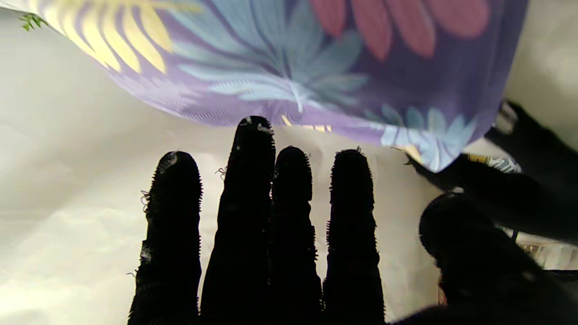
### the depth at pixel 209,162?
Maybe 65.5 cm.

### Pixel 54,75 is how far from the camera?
50.4 cm, roughly.

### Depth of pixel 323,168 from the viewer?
Roughly 88.1 cm.

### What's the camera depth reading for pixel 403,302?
Looks like 92.6 cm.

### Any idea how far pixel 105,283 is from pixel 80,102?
That's roughly 45.1 cm.

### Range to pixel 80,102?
That's 53.2 cm.

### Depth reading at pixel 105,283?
Maybe 62.8 cm.

